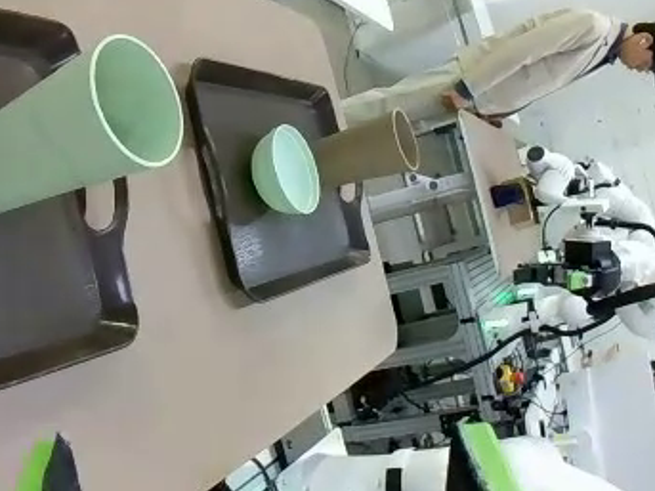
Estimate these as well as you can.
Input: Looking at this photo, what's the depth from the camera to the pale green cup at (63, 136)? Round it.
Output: approximately 39 cm
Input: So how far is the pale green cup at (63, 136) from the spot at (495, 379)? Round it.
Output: approximately 221 cm
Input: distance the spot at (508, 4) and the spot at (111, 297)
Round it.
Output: approximately 365 cm
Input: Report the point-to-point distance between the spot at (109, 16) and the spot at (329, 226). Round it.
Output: approximately 47 cm
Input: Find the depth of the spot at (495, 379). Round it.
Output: approximately 240 cm
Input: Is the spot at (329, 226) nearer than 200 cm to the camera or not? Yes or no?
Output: yes
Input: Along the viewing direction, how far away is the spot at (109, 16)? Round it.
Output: approximately 67 cm
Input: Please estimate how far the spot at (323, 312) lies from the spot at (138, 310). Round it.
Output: approximately 38 cm
